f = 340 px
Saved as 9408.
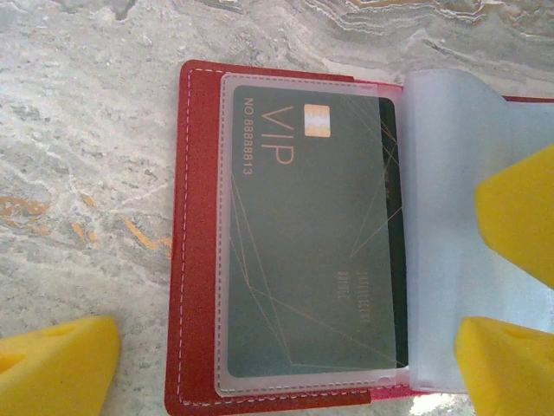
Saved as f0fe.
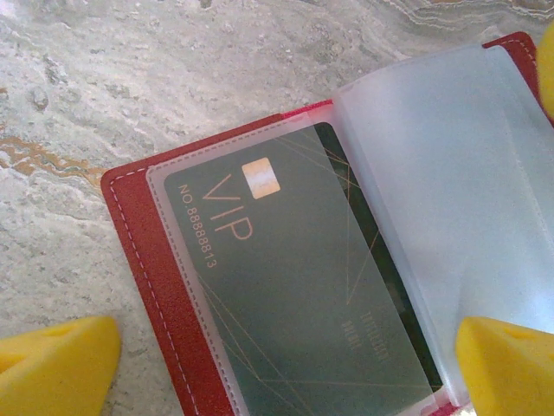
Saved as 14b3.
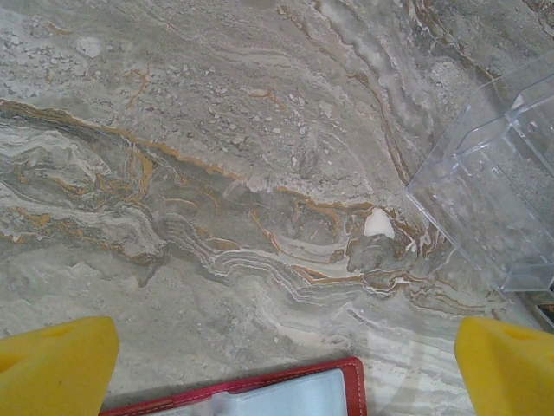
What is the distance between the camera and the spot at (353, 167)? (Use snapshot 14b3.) 8.0 inches
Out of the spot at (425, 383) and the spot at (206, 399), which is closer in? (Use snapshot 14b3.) the spot at (206, 399)
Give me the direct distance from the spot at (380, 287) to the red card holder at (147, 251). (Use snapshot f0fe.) 2.7 inches
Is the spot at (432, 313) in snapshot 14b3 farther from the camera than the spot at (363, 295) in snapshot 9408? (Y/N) Y
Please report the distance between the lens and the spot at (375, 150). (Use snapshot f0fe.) 4.2 inches
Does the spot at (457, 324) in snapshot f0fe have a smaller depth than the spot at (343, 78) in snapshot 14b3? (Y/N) Y
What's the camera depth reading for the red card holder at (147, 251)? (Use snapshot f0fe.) 3.9 inches
